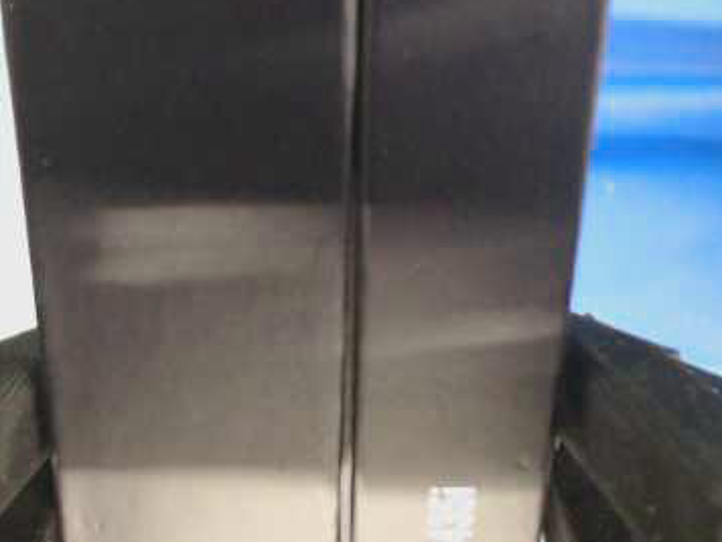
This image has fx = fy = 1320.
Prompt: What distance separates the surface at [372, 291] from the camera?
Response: Close to 12.1 centimetres.

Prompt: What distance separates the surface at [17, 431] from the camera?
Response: Close to 12.2 centimetres.

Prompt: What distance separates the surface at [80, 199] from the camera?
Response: Close to 11.4 centimetres.

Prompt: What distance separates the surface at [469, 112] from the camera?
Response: Close to 11.2 centimetres.

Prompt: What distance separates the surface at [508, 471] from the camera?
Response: Close to 13.2 centimetres.

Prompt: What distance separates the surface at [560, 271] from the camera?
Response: Close to 12.2 centimetres.

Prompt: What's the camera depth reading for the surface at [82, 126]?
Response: The depth is 11.0 centimetres.

